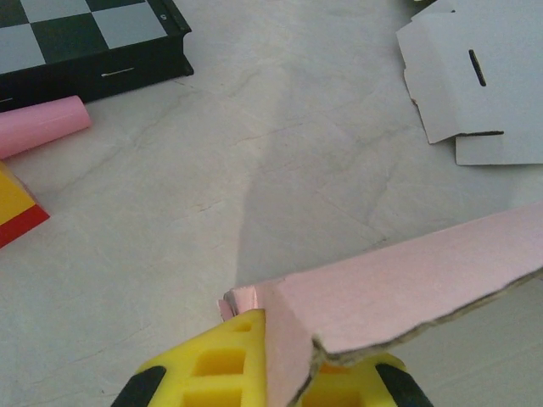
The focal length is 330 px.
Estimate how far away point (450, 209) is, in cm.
25.4
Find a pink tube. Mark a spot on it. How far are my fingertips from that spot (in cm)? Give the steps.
Where the fingertips would meet: at (269, 330), depth ≈ 9.3 cm
Pink tube: at (27, 127), depth ≈ 20.8 cm
Forward = object depth − fingertip depth = 20.8 − 9.3 = 11.5 cm
Right of the fingertips ≈ -15.2 cm
Down from the fingertips ≈ -8.4 cm
Distance = √(forward² + right² + down²) = √(11.5² + (-15.2)² + (-8.4)²) = 20.8 cm
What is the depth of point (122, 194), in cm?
22.1
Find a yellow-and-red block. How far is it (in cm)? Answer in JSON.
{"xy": [21, 214], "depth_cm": 18.8}
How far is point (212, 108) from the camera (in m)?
0.26
